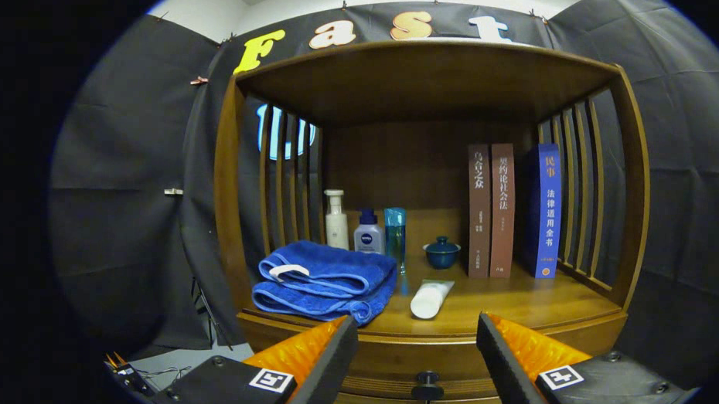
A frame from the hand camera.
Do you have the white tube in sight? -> Yes
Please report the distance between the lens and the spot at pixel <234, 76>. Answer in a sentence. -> The camera is 30.2 centimetres from the spot at pixel <234, 76>.
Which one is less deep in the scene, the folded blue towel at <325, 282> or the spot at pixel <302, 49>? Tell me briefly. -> Should be the folded blue towel at <325, 282>.
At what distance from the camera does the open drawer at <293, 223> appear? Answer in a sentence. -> I can't tell, because I don't see any open drawer.
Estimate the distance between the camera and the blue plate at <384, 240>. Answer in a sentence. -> This photo doesn't show any blue plate.
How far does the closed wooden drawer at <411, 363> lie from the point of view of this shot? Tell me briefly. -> Looks like 22.0 centimetres.
